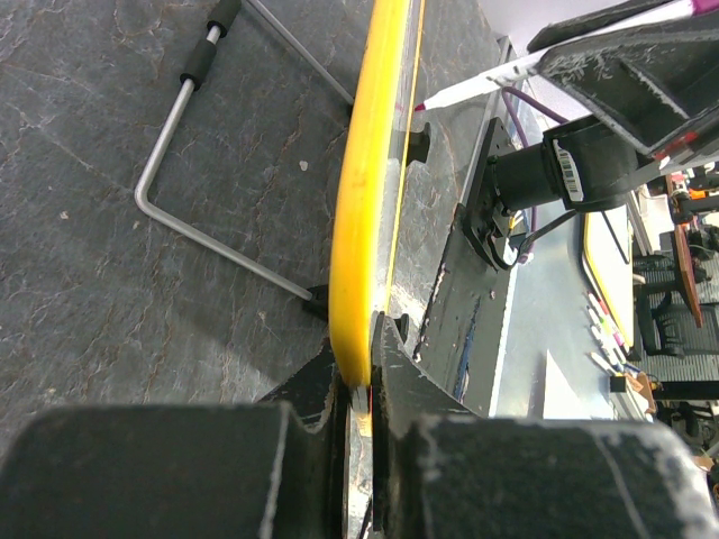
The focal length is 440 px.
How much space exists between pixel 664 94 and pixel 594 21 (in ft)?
0.16

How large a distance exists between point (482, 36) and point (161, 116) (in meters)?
0.51

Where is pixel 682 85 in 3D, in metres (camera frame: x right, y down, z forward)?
(0.151, -0.088, 0.208)

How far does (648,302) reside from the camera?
142.11 inches

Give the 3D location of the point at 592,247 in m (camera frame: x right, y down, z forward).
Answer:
(0.390, -0.040, 0.756)

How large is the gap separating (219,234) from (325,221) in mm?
77

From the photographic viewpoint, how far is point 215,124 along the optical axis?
0.22 meters

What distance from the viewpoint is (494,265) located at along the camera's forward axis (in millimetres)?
451

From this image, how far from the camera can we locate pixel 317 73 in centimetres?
29.5

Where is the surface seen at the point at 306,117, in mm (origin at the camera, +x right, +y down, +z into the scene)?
(-38, -97, 279)

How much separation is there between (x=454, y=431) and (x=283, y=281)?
210 mm

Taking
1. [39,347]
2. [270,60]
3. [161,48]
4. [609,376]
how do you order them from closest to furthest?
[39,347]
[161,48]
[270,60]
[609,376]

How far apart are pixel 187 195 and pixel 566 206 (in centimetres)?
36.3

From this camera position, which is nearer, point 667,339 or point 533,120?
point 533,120

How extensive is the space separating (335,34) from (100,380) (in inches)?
10.85

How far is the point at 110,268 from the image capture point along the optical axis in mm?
174

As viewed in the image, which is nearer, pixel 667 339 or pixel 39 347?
pixel 39 347

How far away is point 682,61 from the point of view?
199 mm

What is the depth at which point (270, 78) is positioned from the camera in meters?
0.26

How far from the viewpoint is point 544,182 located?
439mm

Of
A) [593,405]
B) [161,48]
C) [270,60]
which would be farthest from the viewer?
[593,405]

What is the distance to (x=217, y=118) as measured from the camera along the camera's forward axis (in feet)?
0.74

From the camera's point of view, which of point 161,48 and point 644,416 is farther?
point 644,416
